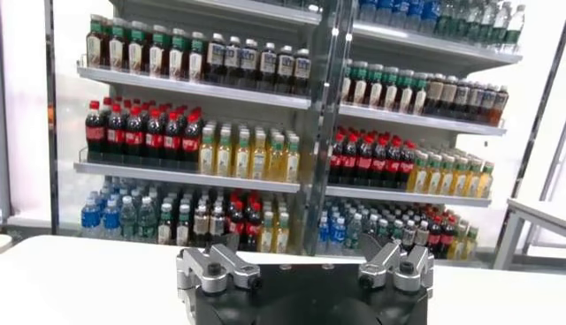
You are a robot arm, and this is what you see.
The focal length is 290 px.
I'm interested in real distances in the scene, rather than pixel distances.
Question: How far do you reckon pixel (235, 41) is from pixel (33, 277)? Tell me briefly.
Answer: Just about 0.99 meters.

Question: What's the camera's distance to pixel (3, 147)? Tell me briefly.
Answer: Somewhere near 1.56 meters.

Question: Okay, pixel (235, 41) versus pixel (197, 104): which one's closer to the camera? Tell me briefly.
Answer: Looks like pixel (235, 41).

